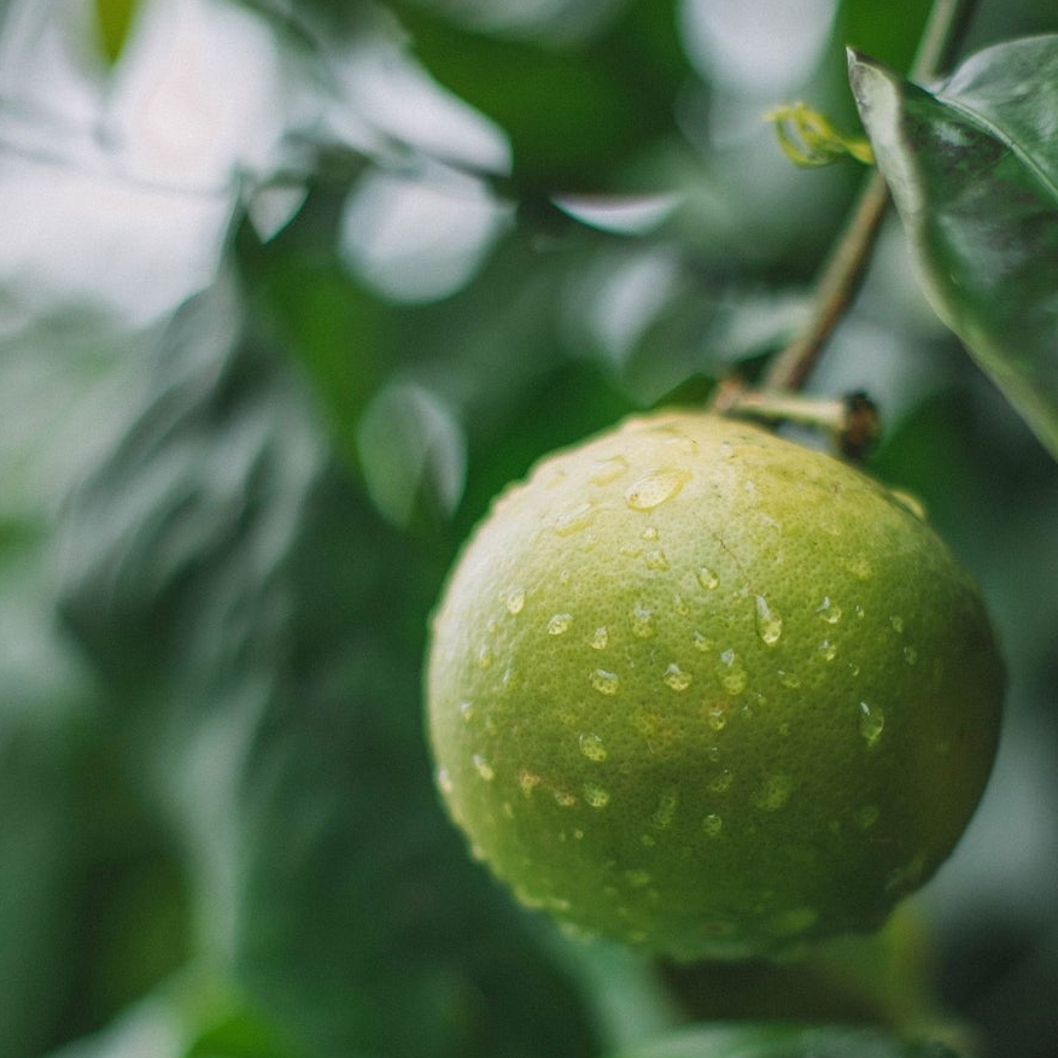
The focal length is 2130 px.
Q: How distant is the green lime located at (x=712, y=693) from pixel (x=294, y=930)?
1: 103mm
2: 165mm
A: 1
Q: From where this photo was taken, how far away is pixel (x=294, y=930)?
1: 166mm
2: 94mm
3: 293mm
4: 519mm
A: 3
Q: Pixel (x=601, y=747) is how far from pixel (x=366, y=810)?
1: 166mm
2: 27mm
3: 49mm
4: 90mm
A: 4
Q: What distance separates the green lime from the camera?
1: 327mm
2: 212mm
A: 2
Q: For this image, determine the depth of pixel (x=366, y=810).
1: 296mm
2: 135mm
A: 1
